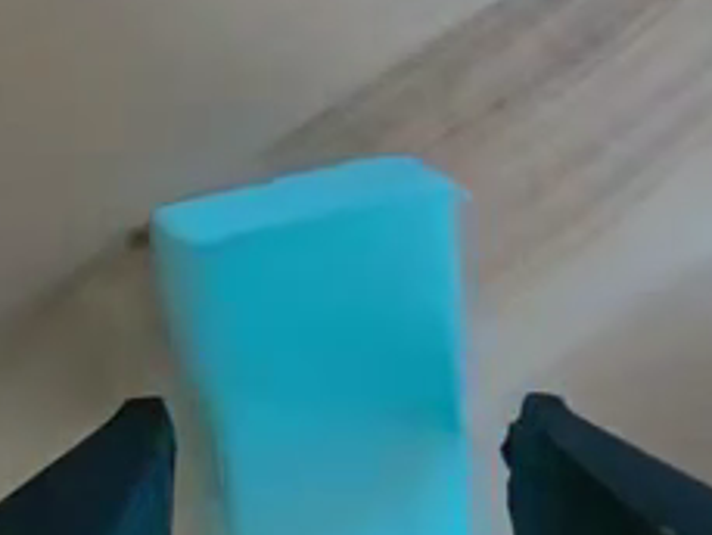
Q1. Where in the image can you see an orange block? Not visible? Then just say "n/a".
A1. n/a

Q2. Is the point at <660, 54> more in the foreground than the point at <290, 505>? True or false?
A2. false

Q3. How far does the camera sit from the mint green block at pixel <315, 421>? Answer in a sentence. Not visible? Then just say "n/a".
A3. Its depth is about 0.109 metres.

